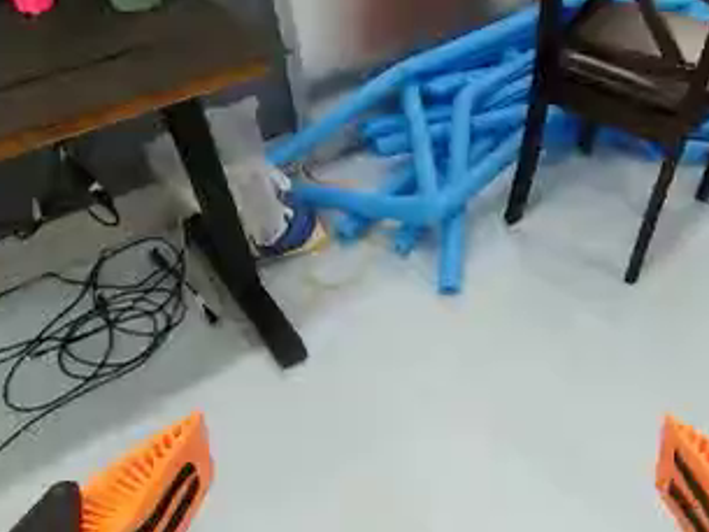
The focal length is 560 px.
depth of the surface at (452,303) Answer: 1.29 meters
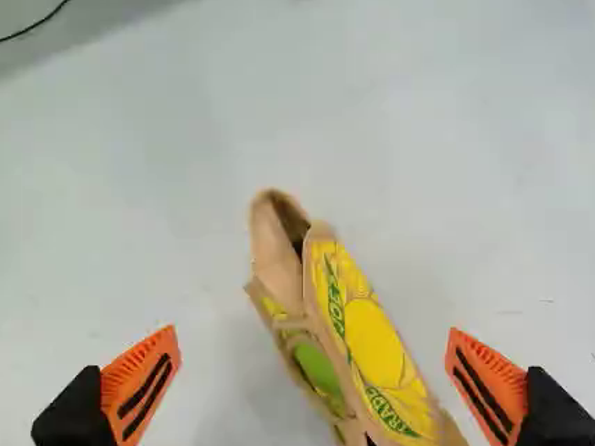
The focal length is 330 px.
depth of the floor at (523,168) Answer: 0.70 meters
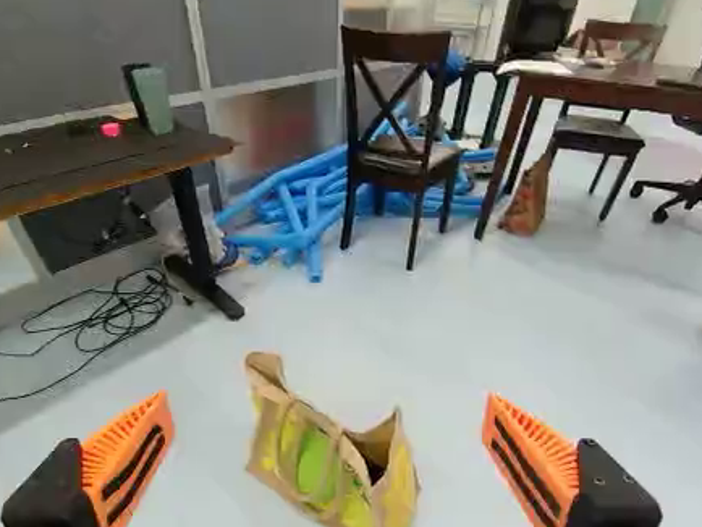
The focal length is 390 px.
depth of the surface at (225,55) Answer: 1.77 meters
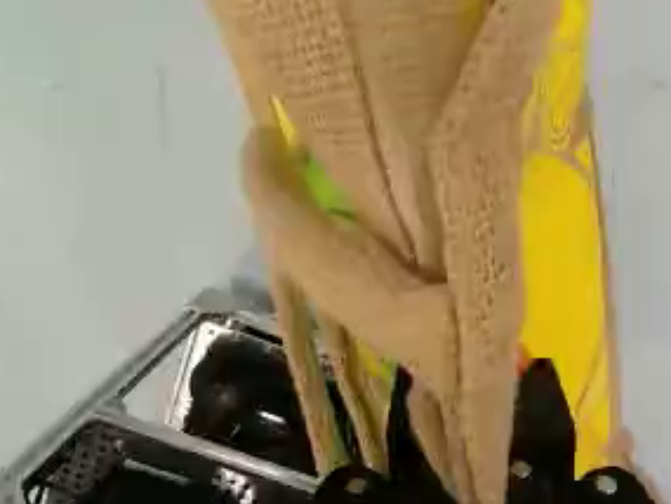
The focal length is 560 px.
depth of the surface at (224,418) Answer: 0.75 meters
